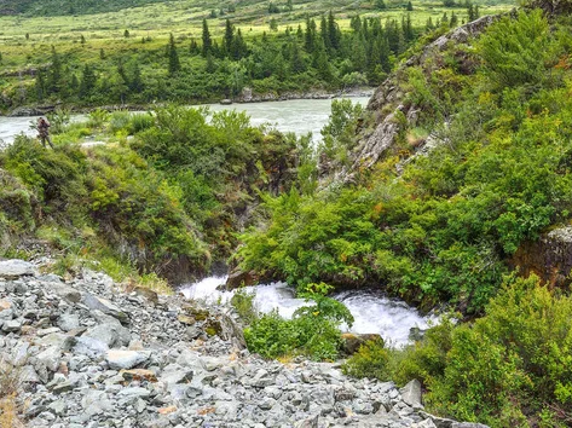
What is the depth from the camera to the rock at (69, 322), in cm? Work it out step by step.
Opposite edges: (56, 323), (80, 323)
Real size parallel to the image plane ≈ 36.1 cm
Size in the image = 80 − 56 = 24 px
Focal length ≈ 530 px
Depth = focal length × real size / size in the image = 530 × 36.1 / 24 = 797.2 cm
